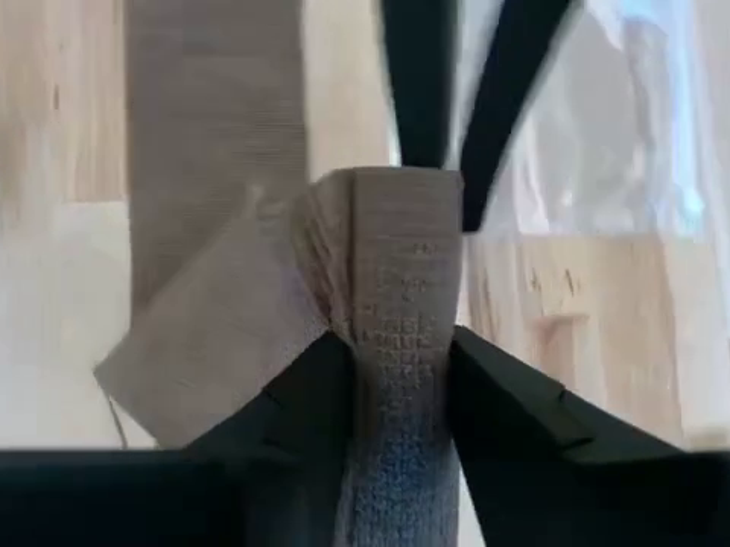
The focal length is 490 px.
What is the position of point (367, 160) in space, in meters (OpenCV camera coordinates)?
(0.001, -0.067, 0.290)

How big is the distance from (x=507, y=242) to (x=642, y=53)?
0.16m

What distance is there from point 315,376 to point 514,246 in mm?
244

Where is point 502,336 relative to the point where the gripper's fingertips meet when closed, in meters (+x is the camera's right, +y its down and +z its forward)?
(0.074, 0.019, 0.186)

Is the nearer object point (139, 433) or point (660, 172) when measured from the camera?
point (139, 433)

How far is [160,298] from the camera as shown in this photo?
0.27 meters

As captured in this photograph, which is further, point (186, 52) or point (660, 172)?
point (660, 172)

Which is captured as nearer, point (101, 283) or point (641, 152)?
point (101, 283)

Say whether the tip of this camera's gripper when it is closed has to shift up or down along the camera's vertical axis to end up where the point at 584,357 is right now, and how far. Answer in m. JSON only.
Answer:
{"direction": "down", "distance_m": 0.033}

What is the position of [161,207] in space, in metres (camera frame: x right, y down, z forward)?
(-0.113, -0.037, 0.271)

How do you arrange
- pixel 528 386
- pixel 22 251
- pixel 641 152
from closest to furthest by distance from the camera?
1. pixel 528 386
2. pixel 22 251
3. pixel 641 152

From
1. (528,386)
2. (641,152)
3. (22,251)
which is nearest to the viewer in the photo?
(528,386)

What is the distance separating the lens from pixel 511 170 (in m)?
0.30

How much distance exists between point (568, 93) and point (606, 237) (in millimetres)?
94

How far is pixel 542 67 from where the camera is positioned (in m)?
0.09

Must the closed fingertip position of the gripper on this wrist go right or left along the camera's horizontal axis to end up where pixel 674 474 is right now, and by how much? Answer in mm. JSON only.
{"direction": "right", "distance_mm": 19}

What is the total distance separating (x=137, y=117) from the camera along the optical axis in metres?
0.27

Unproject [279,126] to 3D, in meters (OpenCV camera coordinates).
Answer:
(-0.050, -0.085, 0.284)

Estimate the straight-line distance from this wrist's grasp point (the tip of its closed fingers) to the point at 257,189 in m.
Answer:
0.20

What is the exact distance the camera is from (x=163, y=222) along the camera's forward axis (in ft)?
0.89

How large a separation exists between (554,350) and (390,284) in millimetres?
241

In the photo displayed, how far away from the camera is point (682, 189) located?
320 mm

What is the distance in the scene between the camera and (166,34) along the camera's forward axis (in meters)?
0.28

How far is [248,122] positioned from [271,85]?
0.085ft

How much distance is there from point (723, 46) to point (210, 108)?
33.5 centimetres

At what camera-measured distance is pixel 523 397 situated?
73 millimetres

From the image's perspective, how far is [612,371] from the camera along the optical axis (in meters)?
0.30
